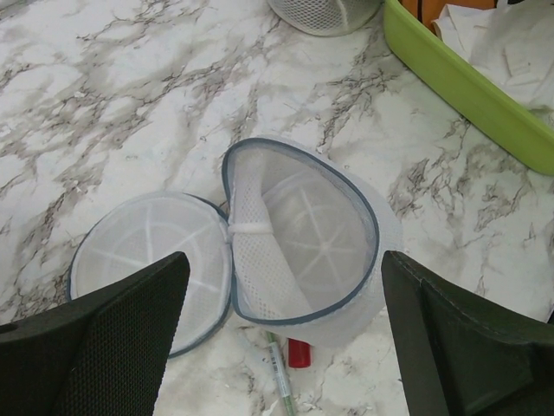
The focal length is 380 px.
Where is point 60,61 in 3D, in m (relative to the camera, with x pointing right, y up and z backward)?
(-0.253, 0.170, -0.455)

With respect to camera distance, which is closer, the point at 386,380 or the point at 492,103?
the point at 386,380

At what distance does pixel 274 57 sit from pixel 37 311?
0.378 meters

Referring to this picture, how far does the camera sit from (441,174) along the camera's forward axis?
1.414 ft

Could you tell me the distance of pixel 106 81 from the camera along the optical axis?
0.449 meters

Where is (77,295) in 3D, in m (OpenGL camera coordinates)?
(-0.181, -0.080, -0.352)

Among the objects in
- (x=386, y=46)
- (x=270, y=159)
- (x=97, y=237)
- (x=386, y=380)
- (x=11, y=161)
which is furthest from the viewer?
(x=386, y=46)

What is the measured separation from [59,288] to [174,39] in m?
0.316

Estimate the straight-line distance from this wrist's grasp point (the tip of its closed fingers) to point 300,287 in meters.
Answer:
0.227

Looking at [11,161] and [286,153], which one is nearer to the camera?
[286,153]

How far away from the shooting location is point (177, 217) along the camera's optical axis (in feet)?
1.232

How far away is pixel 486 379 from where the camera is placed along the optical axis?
6.6 centimetres

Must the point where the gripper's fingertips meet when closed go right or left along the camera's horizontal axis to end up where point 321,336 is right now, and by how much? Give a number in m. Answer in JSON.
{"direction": "right", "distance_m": 0.029}

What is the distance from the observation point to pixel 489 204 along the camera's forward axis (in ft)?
1.381

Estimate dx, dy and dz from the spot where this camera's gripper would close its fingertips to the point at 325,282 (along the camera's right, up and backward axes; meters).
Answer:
(0.046, -0.054, -0.220)

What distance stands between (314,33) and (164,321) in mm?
456

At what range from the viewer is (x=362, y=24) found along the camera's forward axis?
49.9 cm

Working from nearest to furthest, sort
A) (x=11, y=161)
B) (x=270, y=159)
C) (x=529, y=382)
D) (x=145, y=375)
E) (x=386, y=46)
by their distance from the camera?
(x=529, y=382) < (x=145, y=375) < (x=270, y=159) < (x=11, y=161) < (x=386, y=46)

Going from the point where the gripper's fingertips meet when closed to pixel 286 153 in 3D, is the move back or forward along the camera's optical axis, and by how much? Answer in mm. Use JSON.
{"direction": "forward", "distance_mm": 147}

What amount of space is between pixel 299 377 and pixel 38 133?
37.3 cm

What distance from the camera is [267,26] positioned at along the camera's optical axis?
1.620ft

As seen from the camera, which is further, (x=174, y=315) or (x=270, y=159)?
(x=270, y=159)

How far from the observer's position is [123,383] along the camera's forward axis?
0.318 ft

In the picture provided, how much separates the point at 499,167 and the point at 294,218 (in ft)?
0.866

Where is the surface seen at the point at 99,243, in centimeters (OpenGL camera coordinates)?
(-17.2, -3.5, -37.4)

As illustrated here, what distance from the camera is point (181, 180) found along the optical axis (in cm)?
41.1

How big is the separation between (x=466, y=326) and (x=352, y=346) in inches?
12.08
